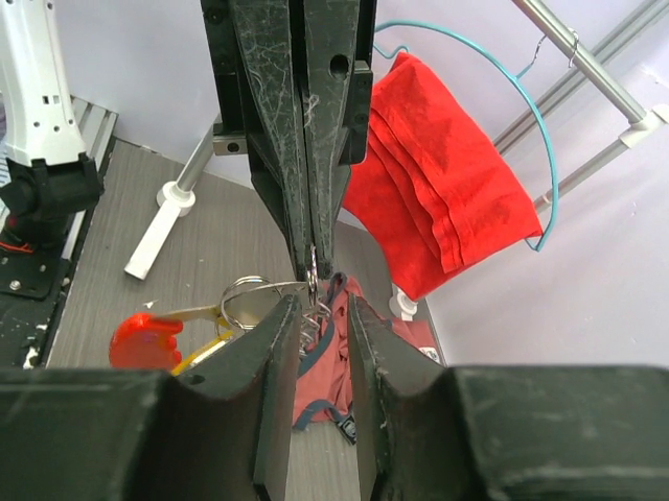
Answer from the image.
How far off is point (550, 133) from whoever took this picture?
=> 82.6 cm
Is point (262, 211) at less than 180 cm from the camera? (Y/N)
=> Y
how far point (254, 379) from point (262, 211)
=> 77.3 cm
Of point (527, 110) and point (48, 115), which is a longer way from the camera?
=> point (527, 110)
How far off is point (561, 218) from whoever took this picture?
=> 76.4 cm
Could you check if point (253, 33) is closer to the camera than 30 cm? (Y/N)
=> Y
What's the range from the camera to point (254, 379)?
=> 7.2 cm
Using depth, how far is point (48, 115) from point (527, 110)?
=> 84.8 cm
